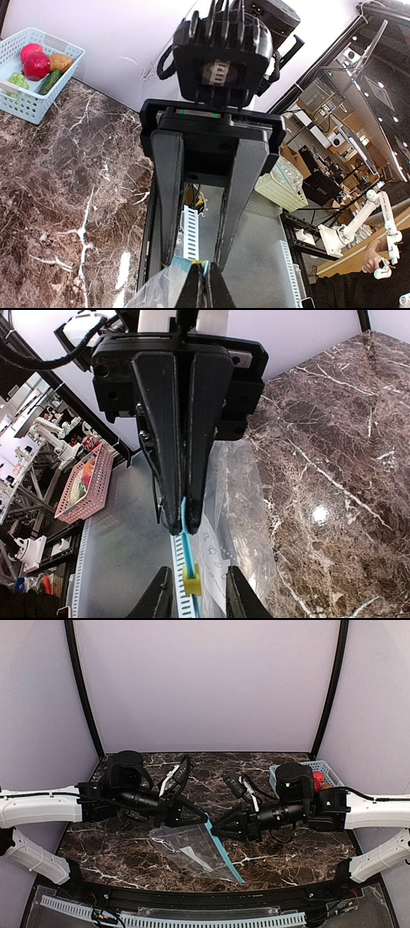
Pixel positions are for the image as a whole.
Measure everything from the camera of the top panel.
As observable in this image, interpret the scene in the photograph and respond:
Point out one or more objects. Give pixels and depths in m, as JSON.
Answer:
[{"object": "food", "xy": [36, 66], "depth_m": 0.398}]

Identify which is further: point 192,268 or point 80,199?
point 80,199

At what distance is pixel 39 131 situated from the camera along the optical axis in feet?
1.225

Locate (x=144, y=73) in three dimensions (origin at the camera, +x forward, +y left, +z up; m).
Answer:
(0.636, 0.173, 0.252)

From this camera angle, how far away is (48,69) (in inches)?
16.97

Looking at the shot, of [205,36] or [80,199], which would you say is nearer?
[205,36]

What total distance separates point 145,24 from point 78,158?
0.413m

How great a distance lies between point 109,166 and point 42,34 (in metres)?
0.454

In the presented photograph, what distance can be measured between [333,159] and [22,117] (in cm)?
471.2

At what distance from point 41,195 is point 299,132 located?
4298 millimetres

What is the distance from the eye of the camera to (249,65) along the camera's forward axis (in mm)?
78

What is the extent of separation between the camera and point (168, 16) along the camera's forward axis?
527mm

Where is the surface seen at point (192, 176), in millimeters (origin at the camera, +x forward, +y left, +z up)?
(170, 5, -17)

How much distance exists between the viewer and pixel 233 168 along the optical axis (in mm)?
127

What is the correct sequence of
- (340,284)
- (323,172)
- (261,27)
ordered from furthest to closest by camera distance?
1. (323,172)
2. (340,284)
3. (261,27)

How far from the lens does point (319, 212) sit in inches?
124.31

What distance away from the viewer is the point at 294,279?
556 mm

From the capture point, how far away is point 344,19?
1.667ft
